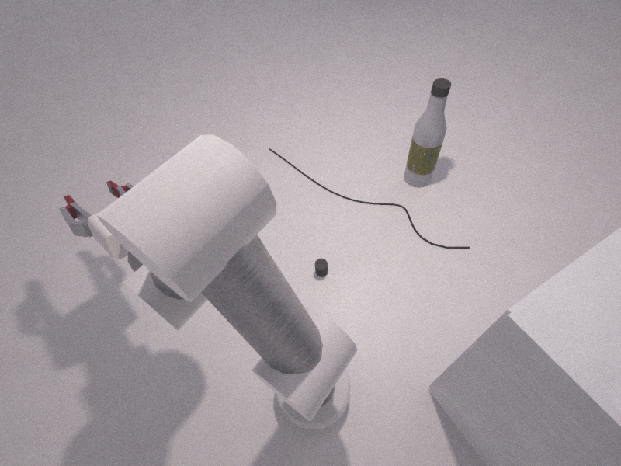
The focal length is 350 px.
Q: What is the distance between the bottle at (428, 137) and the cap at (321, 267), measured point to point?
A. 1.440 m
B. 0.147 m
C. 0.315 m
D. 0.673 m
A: C
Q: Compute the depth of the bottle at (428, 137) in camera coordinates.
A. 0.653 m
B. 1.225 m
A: A
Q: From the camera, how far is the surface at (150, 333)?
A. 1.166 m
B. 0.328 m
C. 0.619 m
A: C
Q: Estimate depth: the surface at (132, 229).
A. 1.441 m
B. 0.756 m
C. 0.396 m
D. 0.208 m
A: D
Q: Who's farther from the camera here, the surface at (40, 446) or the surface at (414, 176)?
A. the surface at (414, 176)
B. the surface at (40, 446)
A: A
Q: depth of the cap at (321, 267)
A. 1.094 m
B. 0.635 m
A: B
